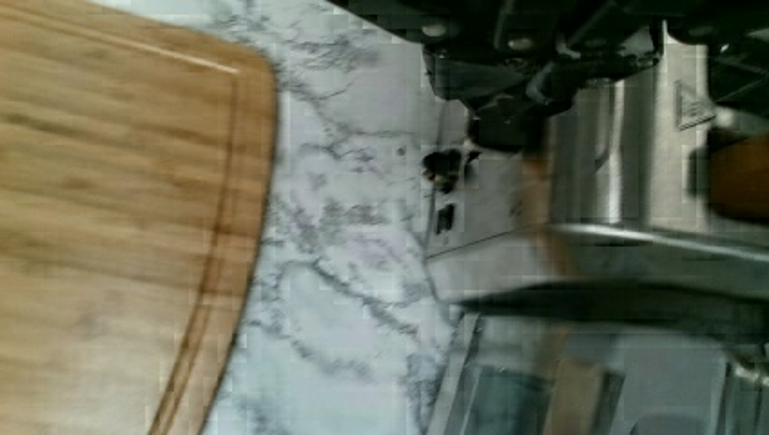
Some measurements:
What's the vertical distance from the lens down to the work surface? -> The camera is 0.371 m above the work surface.
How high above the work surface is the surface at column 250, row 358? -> The surface at column 250, row 358 is 0.000 m above the work surface.
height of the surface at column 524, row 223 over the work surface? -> Relative to the work surface, the height of the surface at column 524, row 223 is 0.144 m.
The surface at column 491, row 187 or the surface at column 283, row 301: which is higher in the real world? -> The one that's higher is the surface at column 491, row 187.
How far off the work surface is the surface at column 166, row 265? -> Measured up from the work surface, the surface at column 166, row 265 is at 0.018 m.
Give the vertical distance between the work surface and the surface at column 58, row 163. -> Measured up from the work surface, the surface at column 58, row 163 is at 0.018 m.
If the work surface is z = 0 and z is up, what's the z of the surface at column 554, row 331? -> Relative to the work surface, the height of the surface at column 554, row 331 is 0.124 m.
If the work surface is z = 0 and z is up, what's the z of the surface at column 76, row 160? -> Relative to the work surface, the height of the surface at column 76, row 160 is 0.018 m.
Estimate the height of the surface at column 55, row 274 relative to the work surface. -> The surface at column 55, row 274 is 0.018 m above the work surface.
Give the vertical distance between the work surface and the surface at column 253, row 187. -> Relative to the work surface, the height of the surface at column 253, row 187 is 0.018 m.
